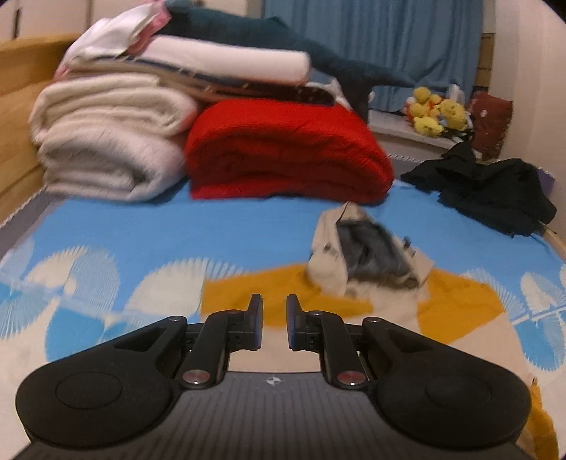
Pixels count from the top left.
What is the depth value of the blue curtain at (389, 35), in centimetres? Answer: about 129.3 centimetres
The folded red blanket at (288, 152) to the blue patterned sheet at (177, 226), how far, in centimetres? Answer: about 32.6 centimetres
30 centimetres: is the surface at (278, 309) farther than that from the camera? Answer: yes
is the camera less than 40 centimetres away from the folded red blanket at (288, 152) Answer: no
